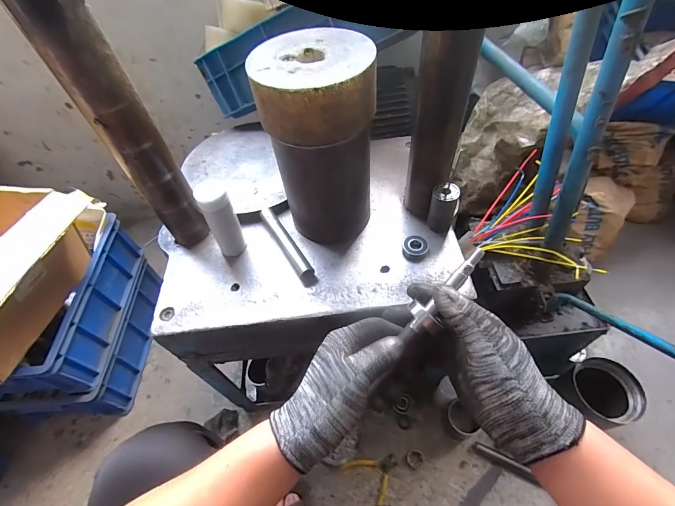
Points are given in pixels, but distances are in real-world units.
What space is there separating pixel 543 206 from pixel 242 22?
69.5 cm

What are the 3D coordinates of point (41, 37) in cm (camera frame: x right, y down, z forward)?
(-28.1, -20.5, 32.4)

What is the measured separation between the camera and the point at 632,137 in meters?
0.85

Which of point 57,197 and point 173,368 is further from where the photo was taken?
point 173,368

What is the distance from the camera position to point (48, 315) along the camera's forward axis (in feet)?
2.22

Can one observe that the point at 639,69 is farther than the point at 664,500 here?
Yes

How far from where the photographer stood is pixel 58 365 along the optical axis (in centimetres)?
65.3

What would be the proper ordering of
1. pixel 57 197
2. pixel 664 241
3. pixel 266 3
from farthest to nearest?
pixel 664 241 > pixel 57 197 > pixel 266 3

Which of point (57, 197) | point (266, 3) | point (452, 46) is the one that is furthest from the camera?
point (57, 197)

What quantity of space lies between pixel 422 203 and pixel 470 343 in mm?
306

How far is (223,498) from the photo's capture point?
265mm

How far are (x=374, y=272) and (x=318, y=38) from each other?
314mm

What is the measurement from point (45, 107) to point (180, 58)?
0.46 metres

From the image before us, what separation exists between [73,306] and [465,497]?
2.917ft

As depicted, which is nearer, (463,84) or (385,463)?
(463,84)

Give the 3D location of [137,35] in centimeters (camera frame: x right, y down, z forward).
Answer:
(-52.7, -57.3, 89.7)

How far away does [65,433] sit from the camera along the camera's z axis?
0.80 meters

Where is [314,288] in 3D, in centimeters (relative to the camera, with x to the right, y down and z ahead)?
(-3.4, 5.2, 49.8)

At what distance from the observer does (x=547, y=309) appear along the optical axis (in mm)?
554

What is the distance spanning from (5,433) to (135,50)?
99.7cm

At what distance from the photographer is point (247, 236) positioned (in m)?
0.57

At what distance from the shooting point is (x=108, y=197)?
120.5cm

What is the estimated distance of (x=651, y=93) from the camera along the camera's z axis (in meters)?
0.76
